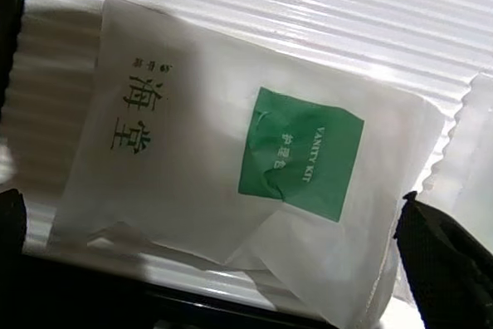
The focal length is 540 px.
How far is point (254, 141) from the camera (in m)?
0.153
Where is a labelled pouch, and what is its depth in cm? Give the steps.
Pixel: (253, 153)
Opposite edges: (212, 262), (277, 52)
Apparent size = √((277 − 212)² + (262 − 52)²) = 220 px
Actual size ≈ 6.3 cm
Distance = focal length × actual size ÷ apparent size = 540 × 6.3 ÷ 220 = 15.5 cm
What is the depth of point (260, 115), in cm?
15.2
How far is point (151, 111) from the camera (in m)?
0.150
